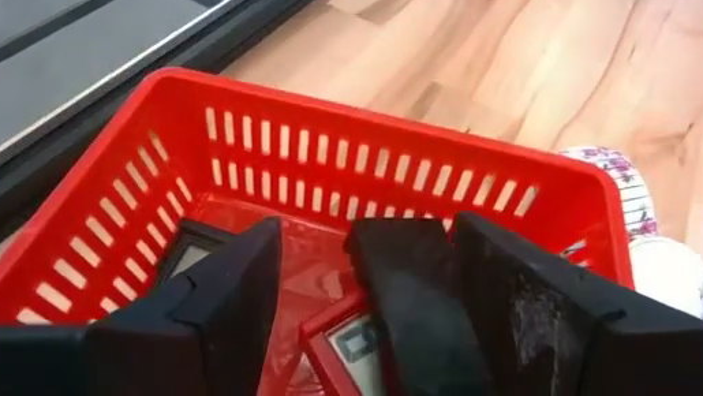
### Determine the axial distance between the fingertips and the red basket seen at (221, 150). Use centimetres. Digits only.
5.9

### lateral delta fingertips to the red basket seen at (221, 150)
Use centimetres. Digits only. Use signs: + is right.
-5.1

